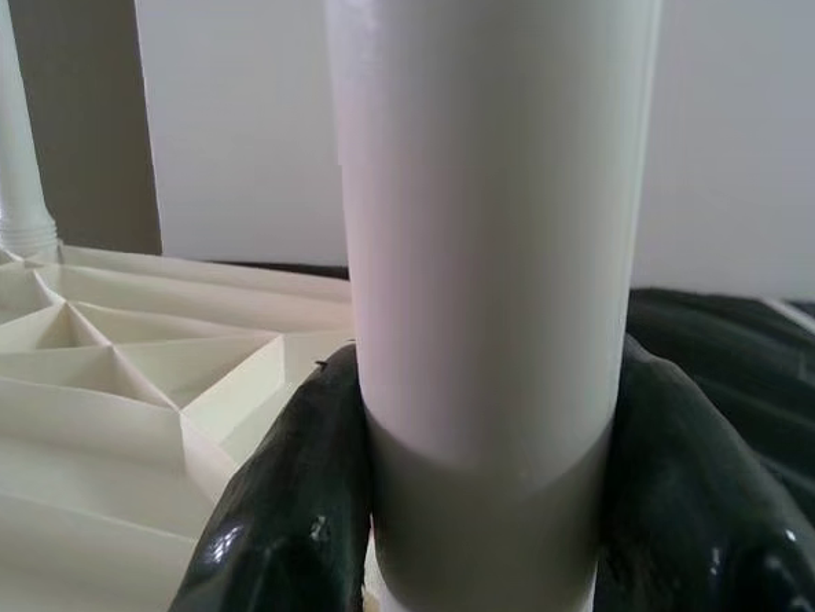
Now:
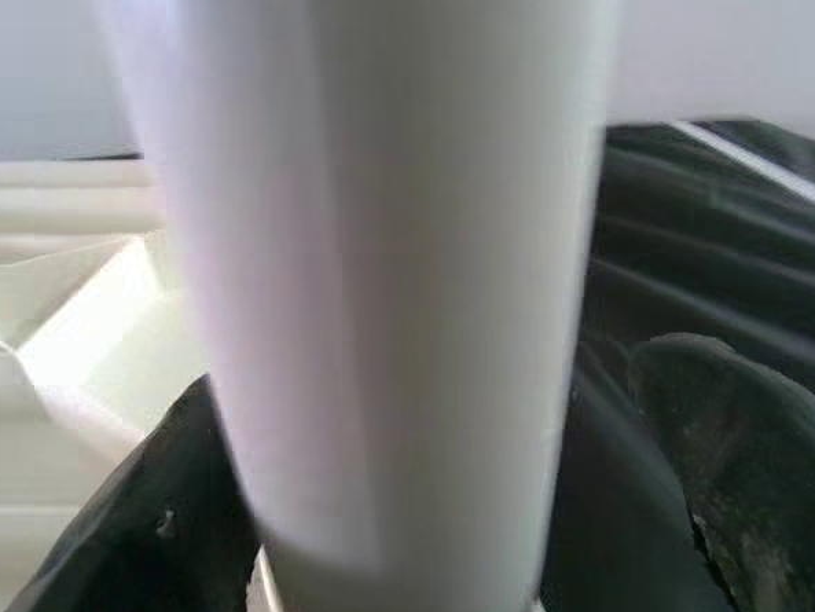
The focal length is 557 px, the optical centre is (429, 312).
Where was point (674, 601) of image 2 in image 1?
out of view
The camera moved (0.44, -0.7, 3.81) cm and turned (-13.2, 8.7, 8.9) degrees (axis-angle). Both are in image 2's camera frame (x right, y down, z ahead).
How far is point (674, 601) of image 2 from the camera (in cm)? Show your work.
Match in image 1: out of view, so can't triangulate
Estimated depth ≈ 6.5 cm
